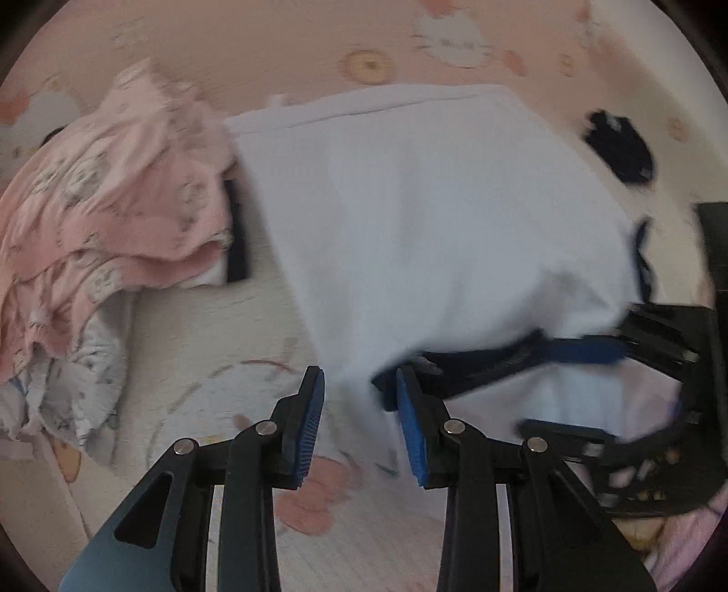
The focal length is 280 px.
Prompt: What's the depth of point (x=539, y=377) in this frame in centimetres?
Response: 15.2

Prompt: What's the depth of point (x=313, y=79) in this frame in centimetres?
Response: 23.6

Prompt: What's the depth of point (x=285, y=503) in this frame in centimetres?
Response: 12.4

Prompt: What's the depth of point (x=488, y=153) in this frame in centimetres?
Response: 23.0

